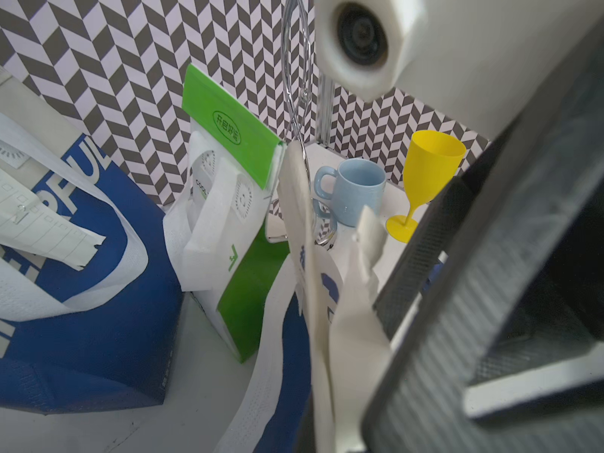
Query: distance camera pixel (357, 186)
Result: 44.1 cm.
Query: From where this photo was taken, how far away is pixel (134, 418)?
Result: 26.8 cm.
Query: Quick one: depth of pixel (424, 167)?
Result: 38.1 cm.
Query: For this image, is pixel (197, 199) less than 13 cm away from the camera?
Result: No.
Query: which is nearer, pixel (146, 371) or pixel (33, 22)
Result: Pixel (146, 371).
